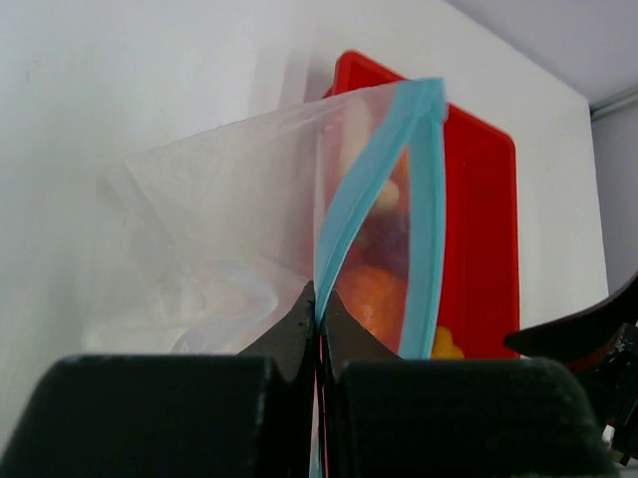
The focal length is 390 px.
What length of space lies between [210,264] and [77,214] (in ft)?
0.381

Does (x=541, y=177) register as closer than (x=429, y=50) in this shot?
No

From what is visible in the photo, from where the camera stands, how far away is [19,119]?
0.312 meters

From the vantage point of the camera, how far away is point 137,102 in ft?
1.186

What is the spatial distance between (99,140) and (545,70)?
0.874m

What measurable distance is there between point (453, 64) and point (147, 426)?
72.8 centimetres

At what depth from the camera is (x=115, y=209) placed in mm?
336

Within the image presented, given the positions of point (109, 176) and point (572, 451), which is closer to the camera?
point (572, 451)

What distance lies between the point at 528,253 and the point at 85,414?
718 millimetres

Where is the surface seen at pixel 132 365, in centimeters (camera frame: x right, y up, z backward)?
(-1.7, -1.1, -3.5)

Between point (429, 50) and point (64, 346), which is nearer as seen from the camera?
point (64, 346)

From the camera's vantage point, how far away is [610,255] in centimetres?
82.7

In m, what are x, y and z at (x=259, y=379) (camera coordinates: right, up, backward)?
(-0.006, -0.013, -0.037)

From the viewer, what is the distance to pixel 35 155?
313 mm

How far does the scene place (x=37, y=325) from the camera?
296mm

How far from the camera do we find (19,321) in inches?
11.44

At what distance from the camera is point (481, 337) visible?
503 millimetres

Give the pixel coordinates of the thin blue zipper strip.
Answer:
[352,194]
